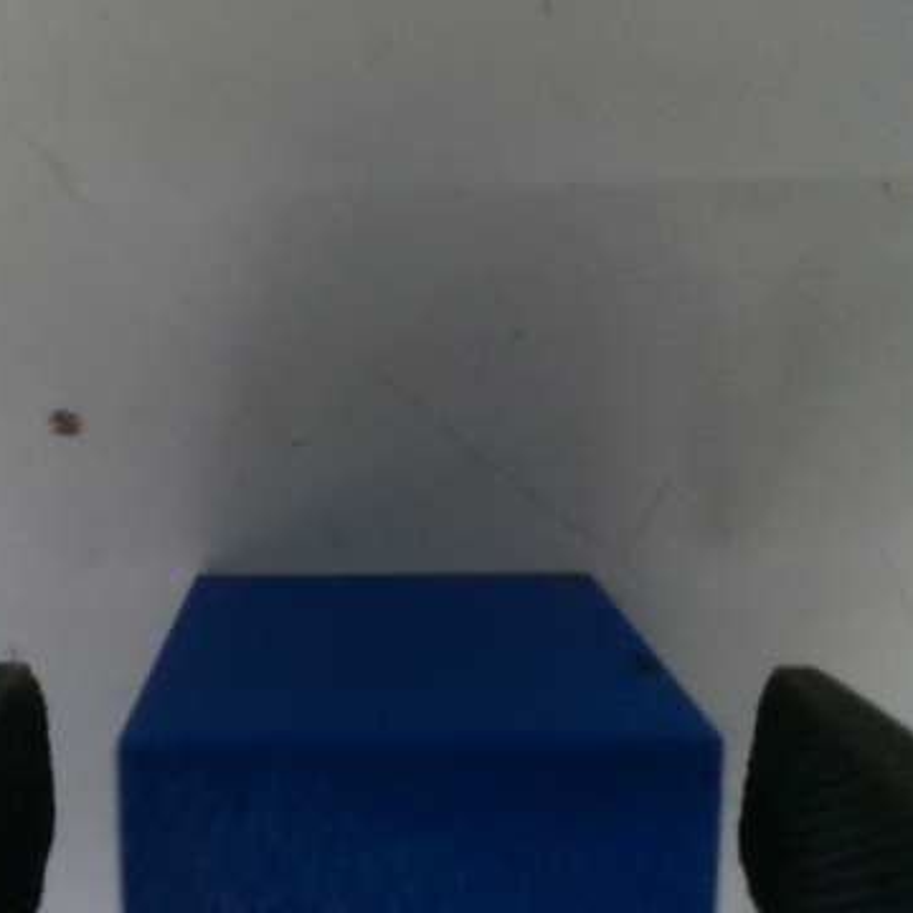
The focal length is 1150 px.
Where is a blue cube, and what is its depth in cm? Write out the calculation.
Location: (419, 744)
Edges: (120, 744), (718, 744)
Apparent span = 718 - 120 = 598 px
True span ~ 5.8 cm
Depth = focal length * true span / apparent span = 1150 * 5.8 / 598 = 11.2 cm
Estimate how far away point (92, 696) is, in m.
0.161
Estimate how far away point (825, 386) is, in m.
0.158
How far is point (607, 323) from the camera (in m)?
0.156
